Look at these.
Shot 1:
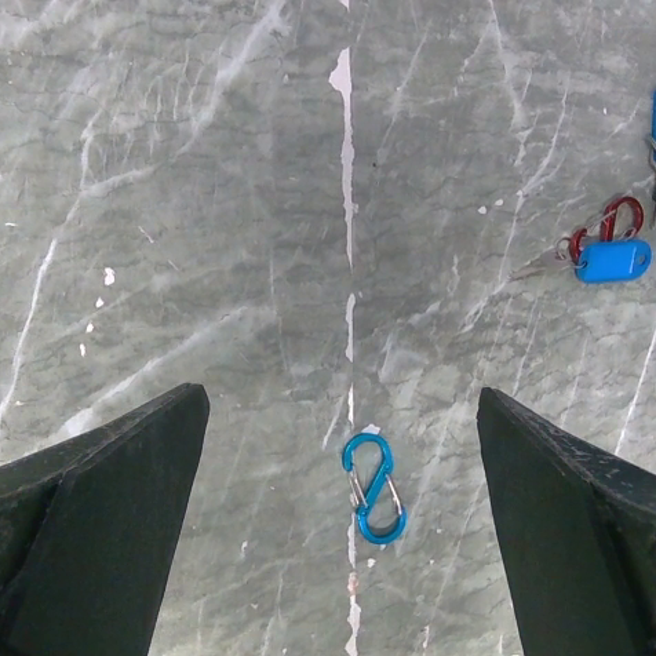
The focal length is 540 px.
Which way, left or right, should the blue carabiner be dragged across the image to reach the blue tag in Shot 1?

Right

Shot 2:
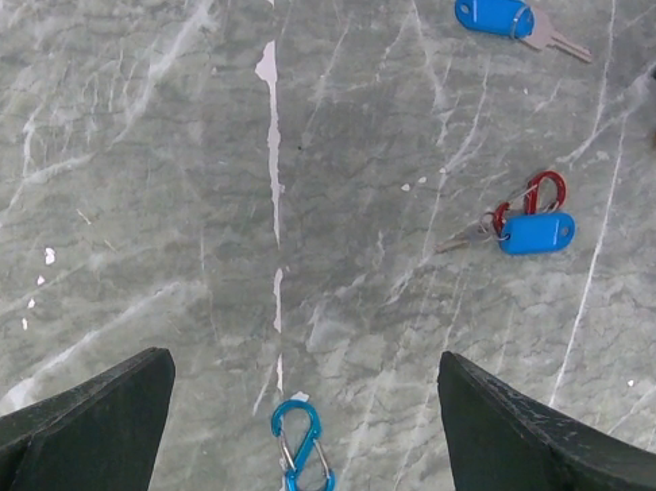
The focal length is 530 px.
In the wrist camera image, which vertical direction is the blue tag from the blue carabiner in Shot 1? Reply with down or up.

Up

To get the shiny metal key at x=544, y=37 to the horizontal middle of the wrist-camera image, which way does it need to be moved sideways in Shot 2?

Left

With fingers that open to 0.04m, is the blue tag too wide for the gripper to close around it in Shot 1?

No

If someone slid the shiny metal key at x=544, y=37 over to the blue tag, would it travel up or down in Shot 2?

Down

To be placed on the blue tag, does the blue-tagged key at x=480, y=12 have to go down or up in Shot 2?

Down

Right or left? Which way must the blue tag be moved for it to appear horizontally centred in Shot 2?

Left

